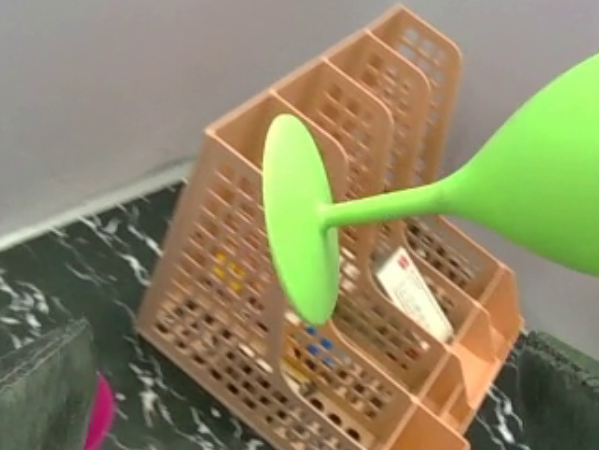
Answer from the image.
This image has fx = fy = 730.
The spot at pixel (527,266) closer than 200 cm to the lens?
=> yes
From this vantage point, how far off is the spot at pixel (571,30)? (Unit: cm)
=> 81.7 cm
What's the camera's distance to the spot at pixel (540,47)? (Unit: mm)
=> 846 mm
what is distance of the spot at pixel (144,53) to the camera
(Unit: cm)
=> 71.7 cm
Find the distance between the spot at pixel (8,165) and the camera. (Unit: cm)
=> 69.5 cm
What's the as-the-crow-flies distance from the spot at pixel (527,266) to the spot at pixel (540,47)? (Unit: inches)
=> 10.9 in
